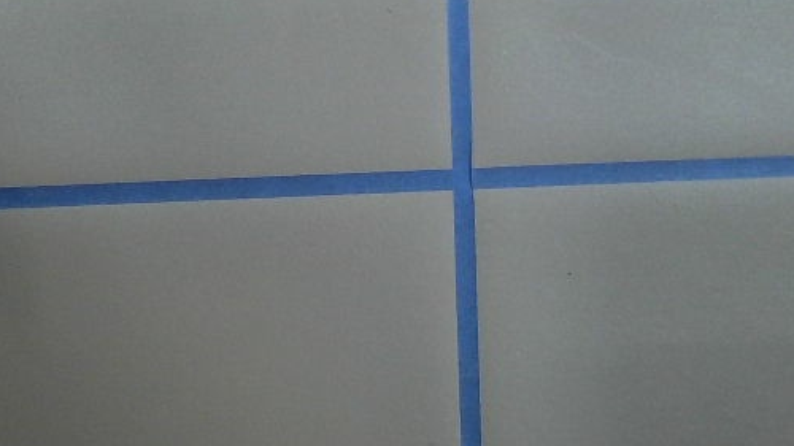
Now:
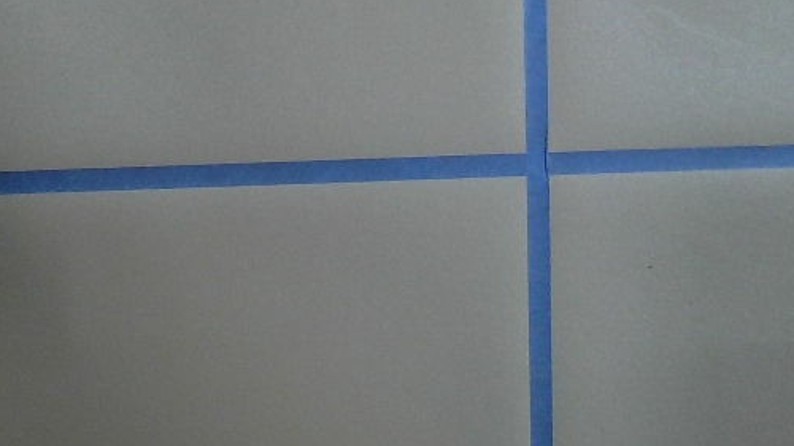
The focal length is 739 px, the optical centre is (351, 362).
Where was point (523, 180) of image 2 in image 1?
[450, 194]
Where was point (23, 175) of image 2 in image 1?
out of view
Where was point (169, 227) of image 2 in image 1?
[121, 240]
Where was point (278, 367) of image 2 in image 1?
[225, 369]
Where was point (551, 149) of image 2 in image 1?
[476, 165]
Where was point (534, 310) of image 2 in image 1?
[462, 314]
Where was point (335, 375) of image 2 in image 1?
[278, 376]
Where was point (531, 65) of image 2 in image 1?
[455, 88]
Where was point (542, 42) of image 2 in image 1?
[465, 65]
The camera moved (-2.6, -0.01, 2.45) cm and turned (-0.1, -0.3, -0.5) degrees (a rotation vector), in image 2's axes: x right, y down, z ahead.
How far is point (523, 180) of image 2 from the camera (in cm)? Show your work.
In image 1: (450, 194)
Lens distortion: small
Without the rotation = (450, 194) rotated by (0.1, 0.3, 0.5) degrees = (455, 193)
Disparity in x = 455 - 523 = -68 px
Pixels from centre = 455 - 351 = 104 px
Depth = (focal length * move right - pixels from centre * move ahead) / disparity = (739 * (-2.6) - 104 * 2.45) / (-68) = (-1921.4 - 254.8) / (-68) = -2176.2 / (-68) = 32.0 cm
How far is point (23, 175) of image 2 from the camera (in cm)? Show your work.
In image 1: out of view, so can't triangulate
Estimated depth ~ 32.3 cm
